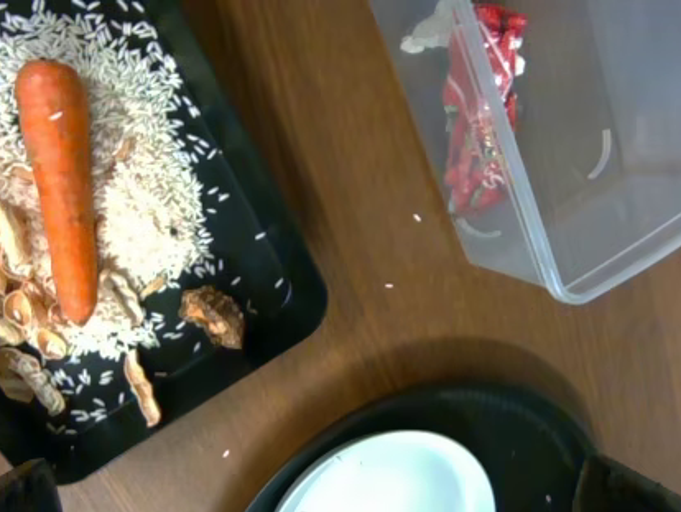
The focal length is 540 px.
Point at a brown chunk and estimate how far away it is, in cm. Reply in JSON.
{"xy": [209, 311], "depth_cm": 30.6}
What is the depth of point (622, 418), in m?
0.471
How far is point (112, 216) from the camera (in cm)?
28.8
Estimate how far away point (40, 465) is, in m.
0.092
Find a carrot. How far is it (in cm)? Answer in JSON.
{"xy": [48, 88], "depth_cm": 24.9}
